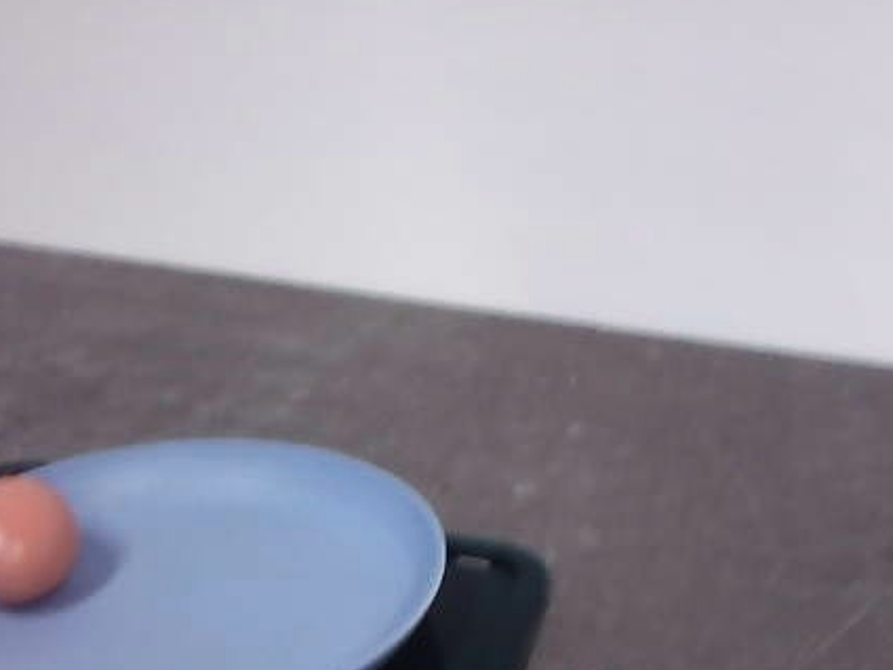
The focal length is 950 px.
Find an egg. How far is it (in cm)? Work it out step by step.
Position in the image: (11, 529)
Edge pixels: (13, 477), (13, 603)
Span in the image = 603 − 477 = 126 px
True span ≈ 4.9 cm
Distance = focal length × true span / span in the image = 950 × 4.9 / 126 = 36.9 cm
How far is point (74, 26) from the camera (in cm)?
69.4
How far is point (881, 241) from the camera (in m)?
0.687
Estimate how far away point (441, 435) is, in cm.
54.2
